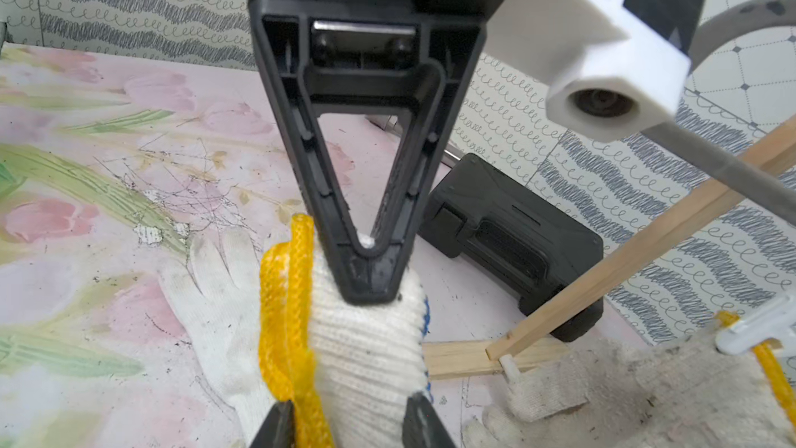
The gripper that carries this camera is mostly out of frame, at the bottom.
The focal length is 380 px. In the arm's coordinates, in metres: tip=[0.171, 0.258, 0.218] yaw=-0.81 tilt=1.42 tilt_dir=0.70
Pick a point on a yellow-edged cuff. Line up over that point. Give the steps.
Yellow-edged cuff: at (295, 341)
Going straight down, the gripper lands at: (347, 419)
Error right in the picture ≈ -0.017 m
Error up in the picture ≈ 0.011 m
Picture right, in the arm's axes = (cos(yaw), sin(yaw)) = (cos(-0.81), sin(-0.81)) = (0.689, -0.724)
Picture up, in the arm's axes = (-sin(yaw), cos(yaw)) = (0.724, 0.689)
Move = error right × picture right + error up × picture up = -0.017 × (0.689, -0.724) + 0.011 × (0.724, 0.689) = (-0.004, 0.020) m
Target = tip + move = (0.171, 0.258) + (-0.004, 0.020) = (0.167, 0.278) m
Length of the move = √((-0.004)² + 0.020²) = 0.02040 m
Lined up already (within 0.02 m)? 0.02040 ≥ 0.02, so no
